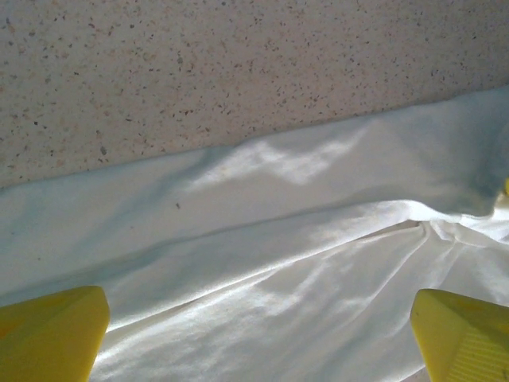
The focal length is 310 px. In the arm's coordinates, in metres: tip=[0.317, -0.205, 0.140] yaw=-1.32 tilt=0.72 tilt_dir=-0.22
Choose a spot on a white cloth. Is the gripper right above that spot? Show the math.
White cloth: at (244, 264)
Where the gripper would land: (191, 267)
Offset right in the picture ≈ 0.038 m
Offset up in the picture ≈ 0.002 m
Picture right, in the arm's axes = (cos(yaw), sin(yaw)) = (cos(-1.32), sin(-1.32)) = (0.248, -0.969)
Picture up, in the arm's axes = (-sin(yaw), cos(yaw)) = (0.969, 0.248)
Move = offset right * picture right + offset up * picture up = 0.038 * (0.248, -0.969) + 0.002 * (0.969, 0.248) = (0.011, -0.036) m
Target = tip + move = (0.317, -0.205) + (0.011, -0.036) = (0.328, -0.241) m
Length of the move = sqrt(0.011^2 + (-0.036)^2) = 0.038 m
Lined up (within 0.02 m)? 0.038 >= 0.02, so no
